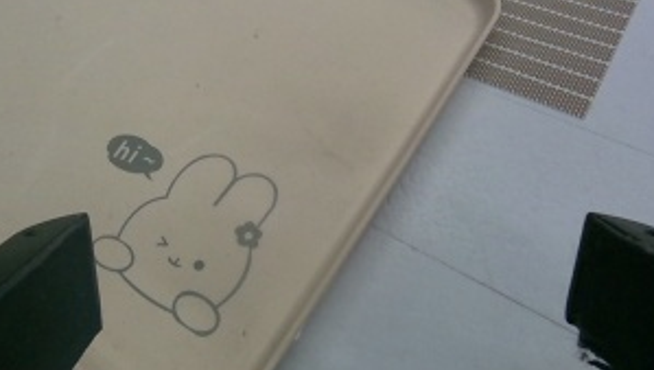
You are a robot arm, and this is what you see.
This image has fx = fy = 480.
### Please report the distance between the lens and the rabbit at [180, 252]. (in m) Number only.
0.195

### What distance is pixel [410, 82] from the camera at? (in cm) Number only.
24.0

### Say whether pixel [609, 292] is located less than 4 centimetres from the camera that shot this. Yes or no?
No

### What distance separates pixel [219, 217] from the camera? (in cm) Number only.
20.3

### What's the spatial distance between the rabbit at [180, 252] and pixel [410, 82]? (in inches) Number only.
5.4

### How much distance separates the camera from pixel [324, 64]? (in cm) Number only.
24.7

